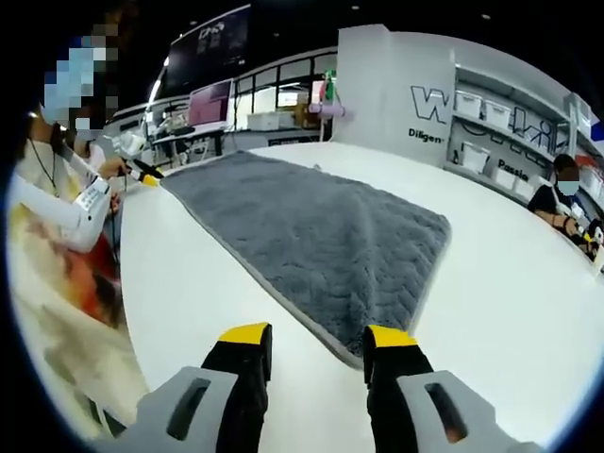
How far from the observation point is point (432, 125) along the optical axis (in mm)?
1938

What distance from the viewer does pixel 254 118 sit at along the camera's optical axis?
224.7 centimetres

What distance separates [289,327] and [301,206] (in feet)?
0.704

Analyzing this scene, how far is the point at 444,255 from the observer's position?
0.229 m

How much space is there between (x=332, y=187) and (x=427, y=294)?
28.7 cm

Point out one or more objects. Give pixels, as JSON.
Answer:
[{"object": "table", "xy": [510, 302]}]

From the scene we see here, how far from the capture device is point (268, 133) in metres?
2.121

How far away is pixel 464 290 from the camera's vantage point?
0.174 meters

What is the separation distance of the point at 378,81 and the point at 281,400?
3079 millimetres

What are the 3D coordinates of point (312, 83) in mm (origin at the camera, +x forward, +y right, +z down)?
(3139, -11, -3038)

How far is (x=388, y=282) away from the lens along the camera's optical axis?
186 millimetres

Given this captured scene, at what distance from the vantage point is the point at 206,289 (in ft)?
0.554

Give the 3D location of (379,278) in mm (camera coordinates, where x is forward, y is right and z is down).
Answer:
(191, 67, 44)

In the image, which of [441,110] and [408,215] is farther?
[441,110]

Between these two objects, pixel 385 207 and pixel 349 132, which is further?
pixel 349 132

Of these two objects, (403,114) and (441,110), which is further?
(403,114)

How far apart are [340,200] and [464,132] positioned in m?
2.562

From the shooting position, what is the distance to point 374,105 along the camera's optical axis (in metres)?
2.233
